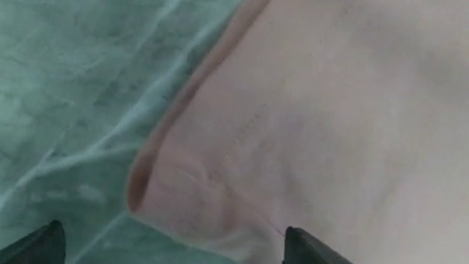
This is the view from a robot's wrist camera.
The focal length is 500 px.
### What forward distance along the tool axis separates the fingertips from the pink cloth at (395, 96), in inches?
1.5

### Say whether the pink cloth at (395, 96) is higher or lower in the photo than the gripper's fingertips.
higher

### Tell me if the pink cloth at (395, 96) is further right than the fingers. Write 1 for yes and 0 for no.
1

